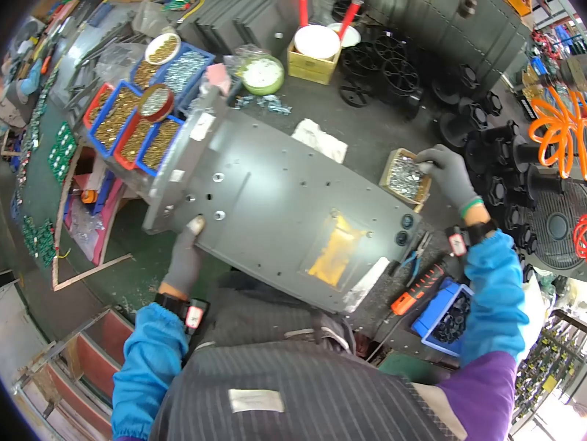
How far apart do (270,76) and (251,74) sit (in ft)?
0.154

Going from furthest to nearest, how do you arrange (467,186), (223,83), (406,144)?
(406,144)
(223,83)
(467,186)

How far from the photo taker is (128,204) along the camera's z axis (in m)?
1.018

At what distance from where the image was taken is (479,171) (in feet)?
1.543

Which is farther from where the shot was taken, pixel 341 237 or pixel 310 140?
pixel 310 140

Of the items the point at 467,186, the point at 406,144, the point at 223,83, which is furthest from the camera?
the point at 406,144

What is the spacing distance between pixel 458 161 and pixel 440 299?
0.419 metres

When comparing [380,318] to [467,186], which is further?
[380,318]

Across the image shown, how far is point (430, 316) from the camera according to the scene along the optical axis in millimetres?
524

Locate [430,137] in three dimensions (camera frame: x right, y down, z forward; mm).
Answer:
(385, -237, 522)

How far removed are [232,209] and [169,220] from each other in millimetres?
123

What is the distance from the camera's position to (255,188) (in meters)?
0.375

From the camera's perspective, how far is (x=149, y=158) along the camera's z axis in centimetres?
46.7

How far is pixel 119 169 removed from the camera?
1.586 ft

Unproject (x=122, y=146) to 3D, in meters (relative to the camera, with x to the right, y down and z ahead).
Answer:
(-0.467, -0.197, 0.453)

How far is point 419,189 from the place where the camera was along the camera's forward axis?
20.00 inches

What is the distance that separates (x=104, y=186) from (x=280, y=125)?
103.8cm

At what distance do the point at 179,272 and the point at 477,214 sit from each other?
52.2 cm

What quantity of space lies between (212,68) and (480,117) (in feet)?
2.124

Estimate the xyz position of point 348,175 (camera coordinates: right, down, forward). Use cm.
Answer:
(9.5, -7.8, 37.7)

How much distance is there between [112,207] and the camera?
0.879 m

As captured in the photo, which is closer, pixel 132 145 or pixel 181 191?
pixel 181 191

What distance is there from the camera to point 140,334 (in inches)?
9.93
